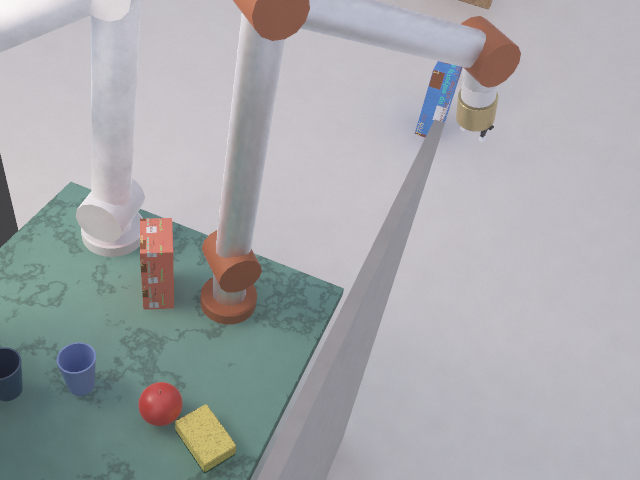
(1) Roughly how far is the sponge seen at <205, 438> from the box seen at <157, 263> in the actual scene? Roughly is fine. Write numbers in words.
Solution: Thirty-five centimetres
(2) Roughly how far is the cup seen at <78, 362> from the surface at <245, 173> in the actual scene? Roughly is fine. Write numbers in words.
Solution: Forty-nine centimetres
(3) Roughly how far is the surface at <491, 79> from the surface at <270, 34> in the actual scene? Roughly is fine. Write numbers in words.
Solution: Forty-seven centimetres
